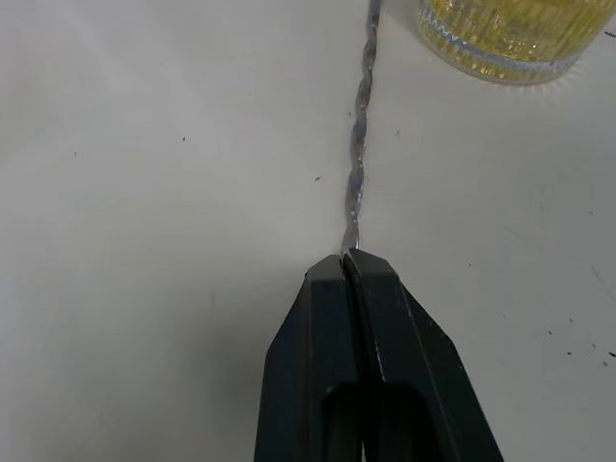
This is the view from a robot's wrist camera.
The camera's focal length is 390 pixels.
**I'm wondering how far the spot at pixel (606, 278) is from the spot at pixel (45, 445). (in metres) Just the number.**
0.16

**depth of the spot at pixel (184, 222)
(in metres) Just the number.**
0.12

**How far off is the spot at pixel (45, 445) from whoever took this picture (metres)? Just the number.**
0.09

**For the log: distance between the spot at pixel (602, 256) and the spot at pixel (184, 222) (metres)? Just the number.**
0.13

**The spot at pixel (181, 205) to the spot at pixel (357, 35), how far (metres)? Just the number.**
0.10

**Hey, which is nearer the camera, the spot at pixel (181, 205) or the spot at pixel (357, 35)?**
spot at pixel (181, 205)

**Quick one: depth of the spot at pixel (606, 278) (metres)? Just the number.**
0.11

